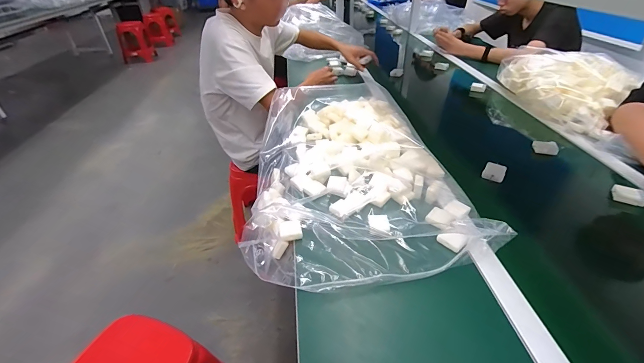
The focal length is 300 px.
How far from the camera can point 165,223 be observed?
7.086 ft

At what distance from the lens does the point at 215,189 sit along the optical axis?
89.52 inches

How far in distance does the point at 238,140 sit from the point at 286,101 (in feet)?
1.650

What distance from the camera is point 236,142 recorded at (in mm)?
1316

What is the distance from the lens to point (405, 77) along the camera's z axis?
2.177 metres

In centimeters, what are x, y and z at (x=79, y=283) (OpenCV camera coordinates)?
(-138.0, 58.2, 171.5)

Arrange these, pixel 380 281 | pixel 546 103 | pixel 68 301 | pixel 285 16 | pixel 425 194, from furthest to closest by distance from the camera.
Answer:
1. pixel 285 16
2. pixel 68 301
3. pixel 546 103
4. pixel 425 194
5. pixel 380 281

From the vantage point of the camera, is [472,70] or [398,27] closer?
[472,70]

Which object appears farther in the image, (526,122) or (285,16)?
(285,16)

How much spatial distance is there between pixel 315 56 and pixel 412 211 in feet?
4.455

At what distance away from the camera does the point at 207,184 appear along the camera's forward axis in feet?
7.493

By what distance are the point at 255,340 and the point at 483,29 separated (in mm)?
2076

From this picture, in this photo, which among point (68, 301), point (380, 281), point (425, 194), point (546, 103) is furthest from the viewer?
point (68, 301)

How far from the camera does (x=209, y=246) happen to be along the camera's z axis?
5.720 ft

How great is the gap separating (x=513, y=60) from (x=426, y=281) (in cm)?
102.5

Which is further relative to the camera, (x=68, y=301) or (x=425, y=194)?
(x=68, y=301)

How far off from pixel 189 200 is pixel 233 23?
157.0 cm

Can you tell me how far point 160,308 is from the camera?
164.2 cm

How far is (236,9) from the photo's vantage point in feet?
3.292

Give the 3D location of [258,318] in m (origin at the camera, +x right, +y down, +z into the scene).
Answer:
(-0.260, 0.558, 1.232)

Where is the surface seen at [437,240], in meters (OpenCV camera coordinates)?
(0.208, 0.105, 0.540)

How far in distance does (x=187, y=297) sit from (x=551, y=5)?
7.929 feet

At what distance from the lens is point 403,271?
19.29 inches
